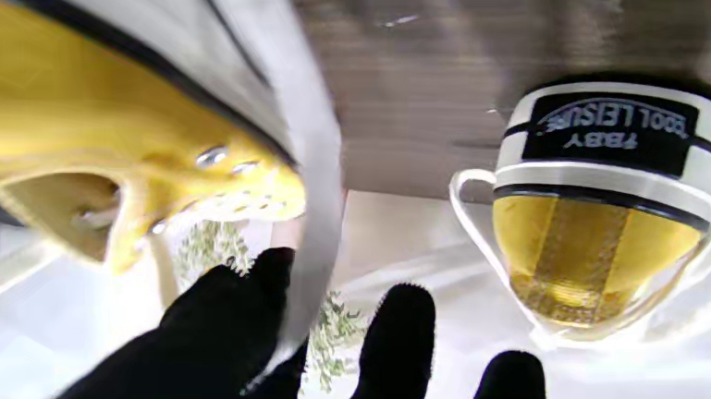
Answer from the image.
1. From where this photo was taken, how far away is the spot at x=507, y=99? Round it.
17cm
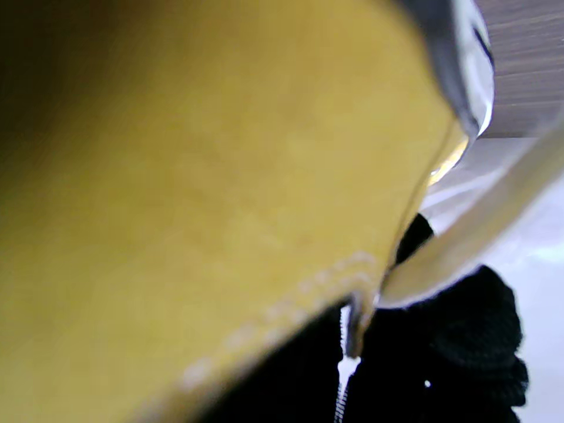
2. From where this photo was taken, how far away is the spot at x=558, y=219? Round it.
33cm
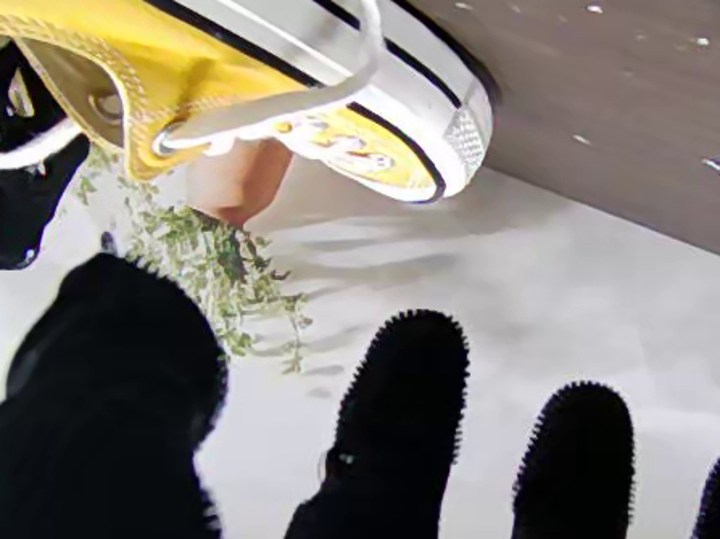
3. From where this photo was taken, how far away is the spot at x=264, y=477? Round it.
64cm
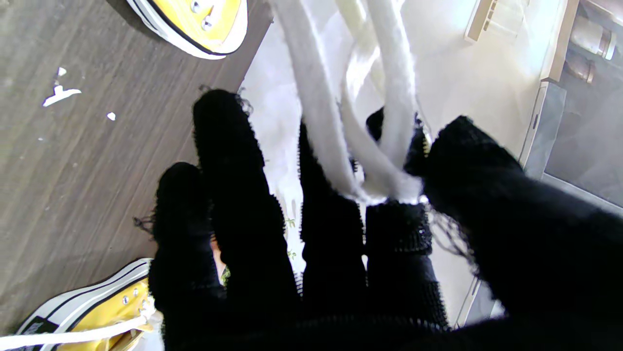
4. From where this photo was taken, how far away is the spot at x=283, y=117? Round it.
49cm
